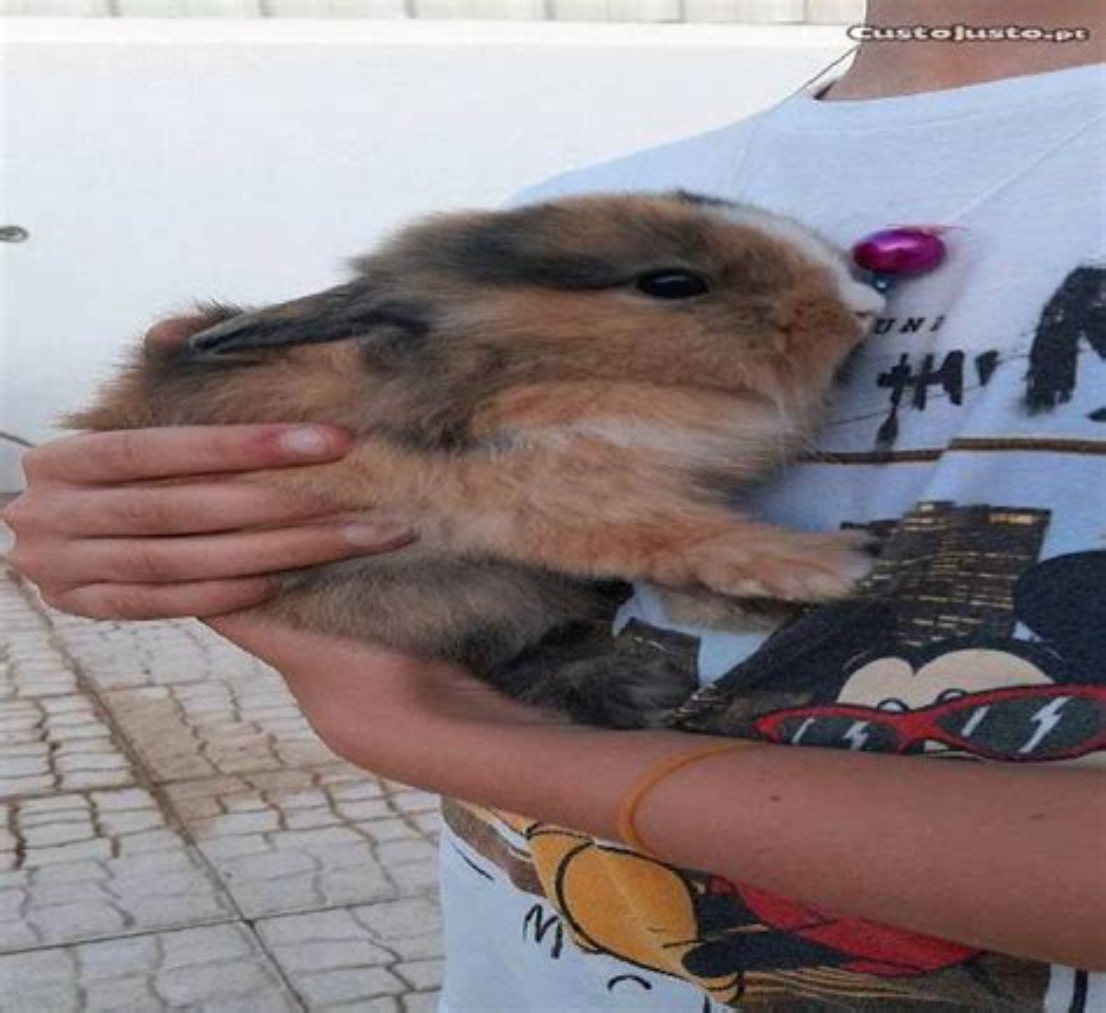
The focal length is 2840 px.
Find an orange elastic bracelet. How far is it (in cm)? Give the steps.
Position in the image: (656, 780)
Edge pixels: (619, 825), (743, 738)
Span in the image = √((743 − 619)² + (825 − 738)²) = 151 px
True span ≈ 5.5 cm
Distance = focal length × true span / span in the image = 2840 × 5.5 / 151 = 103.4 cm
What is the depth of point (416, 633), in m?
1.221
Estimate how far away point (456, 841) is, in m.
1.270
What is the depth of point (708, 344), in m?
1.170
